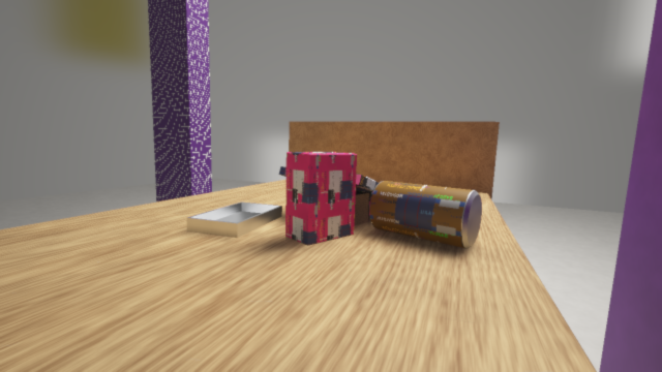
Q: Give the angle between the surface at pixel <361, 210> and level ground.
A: 90 deg
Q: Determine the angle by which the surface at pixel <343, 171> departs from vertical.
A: 0 deg
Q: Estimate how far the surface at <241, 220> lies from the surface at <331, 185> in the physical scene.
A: 15.6 cm
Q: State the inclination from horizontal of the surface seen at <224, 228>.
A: 90 deg
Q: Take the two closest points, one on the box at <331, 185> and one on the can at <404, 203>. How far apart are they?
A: 2.0 cm
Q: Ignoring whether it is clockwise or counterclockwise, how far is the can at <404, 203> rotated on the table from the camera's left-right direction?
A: 39 deg
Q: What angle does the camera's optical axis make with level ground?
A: 8 deg
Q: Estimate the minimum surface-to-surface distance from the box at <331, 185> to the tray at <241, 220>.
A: 4.9 cm
